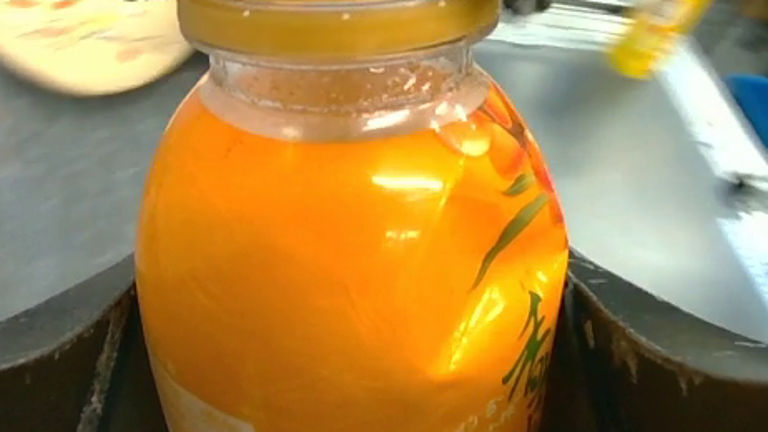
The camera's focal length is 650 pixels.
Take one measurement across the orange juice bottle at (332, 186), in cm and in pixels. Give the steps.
Physical span ~ 5.4 cm
Endpoints: (147, 186), (551, 186)
Span in the image = 551 - 147 = 404 px
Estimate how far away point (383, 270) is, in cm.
7.1
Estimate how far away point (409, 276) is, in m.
0.07
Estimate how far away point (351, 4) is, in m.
0.07
